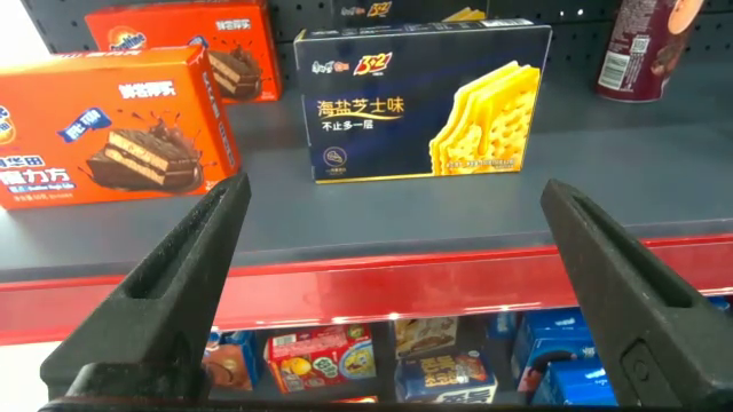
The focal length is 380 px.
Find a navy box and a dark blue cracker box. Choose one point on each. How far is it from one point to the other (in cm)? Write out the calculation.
Navy box: at (418, 90), depth ≈ 24.6 cm
Dark blue cracker box: at (451, 378), depth ≈ 43.0 cm
Gap across the image ≈ 28.0 cm
Depth gap = 43.0 - 24.6 = 18.4 cm
Straight-line distance = √(gap across the image² + depth gap²) = √(28.0² + 18.4²) = 33.5 cm
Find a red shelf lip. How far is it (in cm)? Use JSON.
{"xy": [378, 287], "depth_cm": 23.6}
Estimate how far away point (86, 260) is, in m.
0.238
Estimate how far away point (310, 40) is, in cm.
22.6
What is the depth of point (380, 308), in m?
0.243
